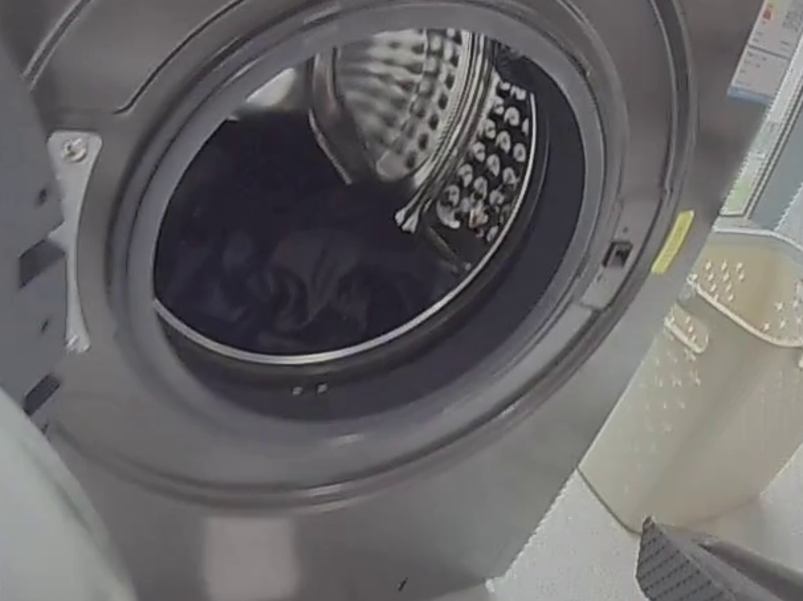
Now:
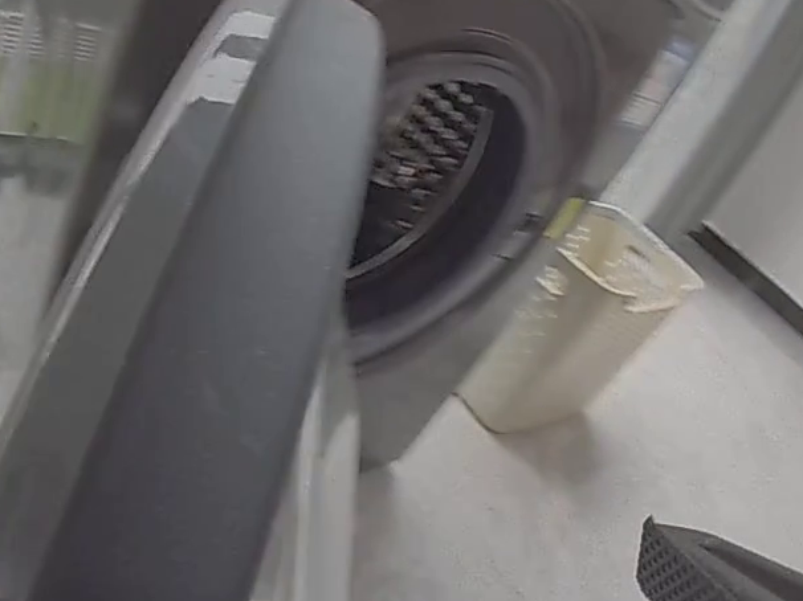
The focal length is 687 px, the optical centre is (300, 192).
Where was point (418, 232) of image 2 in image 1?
[480, 271]
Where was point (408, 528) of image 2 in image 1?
out of view
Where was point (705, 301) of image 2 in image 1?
out of view
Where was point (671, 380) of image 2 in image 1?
out of view
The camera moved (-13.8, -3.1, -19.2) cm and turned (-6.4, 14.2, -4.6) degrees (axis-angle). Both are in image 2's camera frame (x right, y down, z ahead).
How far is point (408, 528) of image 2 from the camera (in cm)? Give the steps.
Same point in image 1: out of view, so can't triangulate
Estimated depth ≈ 89.3 cm
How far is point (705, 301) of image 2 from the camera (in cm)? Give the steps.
Same point in image 1: out of view, so can't triangulate
Estimated depth ≈ 211.9 cm
